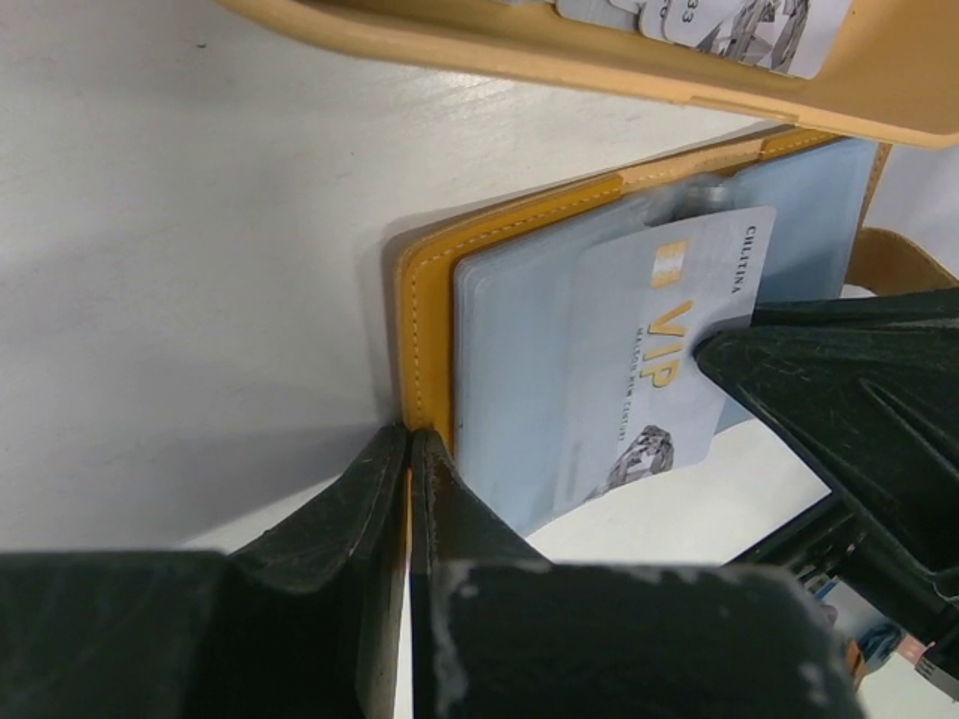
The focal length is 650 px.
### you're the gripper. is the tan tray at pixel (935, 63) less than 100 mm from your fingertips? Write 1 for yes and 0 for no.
0

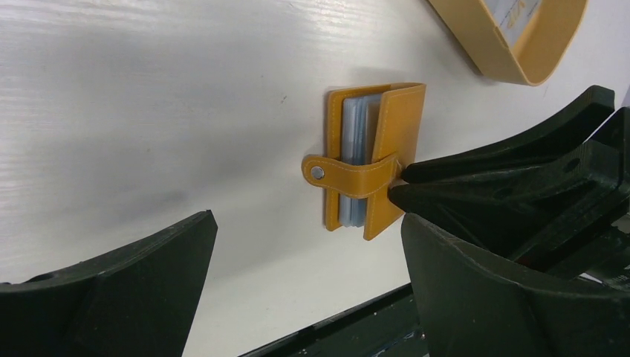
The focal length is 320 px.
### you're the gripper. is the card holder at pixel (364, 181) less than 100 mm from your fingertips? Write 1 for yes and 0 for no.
1

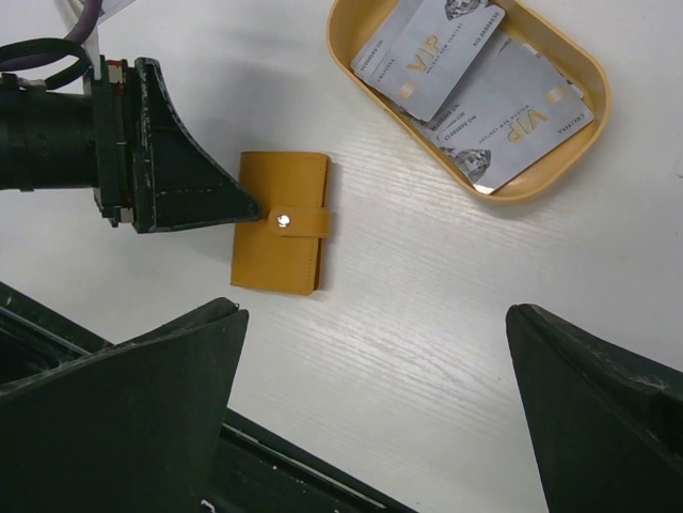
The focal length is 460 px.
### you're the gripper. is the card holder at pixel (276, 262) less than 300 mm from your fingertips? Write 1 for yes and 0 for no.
1

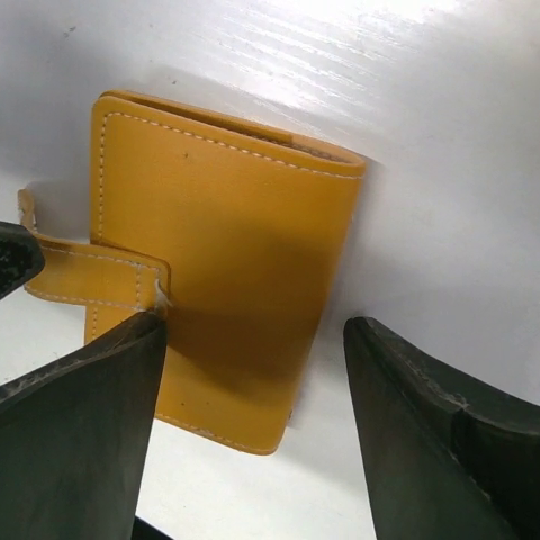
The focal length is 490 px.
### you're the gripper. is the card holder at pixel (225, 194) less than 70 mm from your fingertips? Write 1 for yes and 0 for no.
1

